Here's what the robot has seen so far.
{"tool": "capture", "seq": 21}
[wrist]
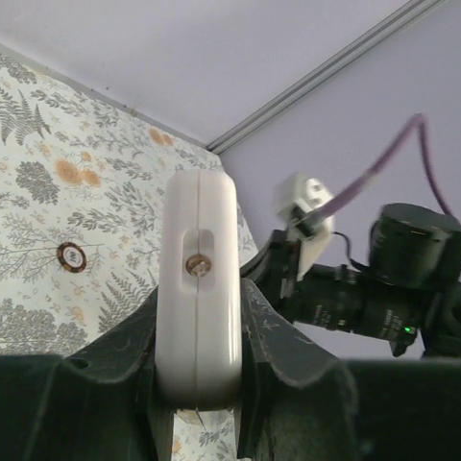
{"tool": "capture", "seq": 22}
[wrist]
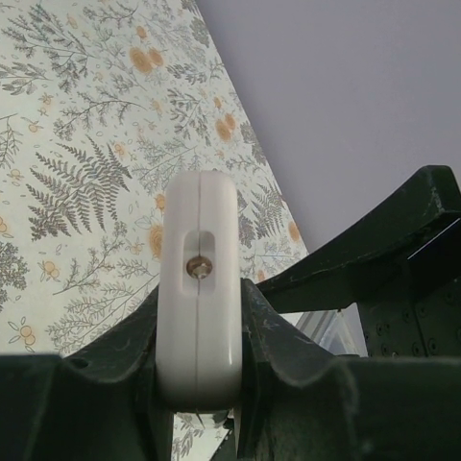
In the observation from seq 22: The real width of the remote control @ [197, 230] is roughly 0.6 in.
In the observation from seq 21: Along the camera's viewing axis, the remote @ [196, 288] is 3.5 in out.
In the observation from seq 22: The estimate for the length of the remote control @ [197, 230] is 2.0 in.
